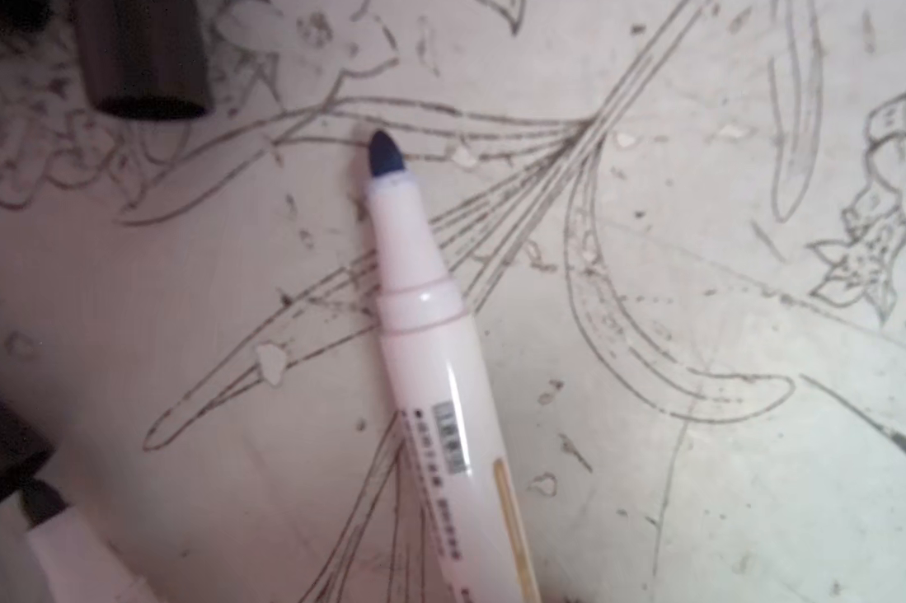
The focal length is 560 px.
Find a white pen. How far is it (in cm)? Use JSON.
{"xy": [436, 366], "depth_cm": 8.1}
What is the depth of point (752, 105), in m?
0.08
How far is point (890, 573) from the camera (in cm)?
9.9
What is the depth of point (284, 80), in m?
0.08
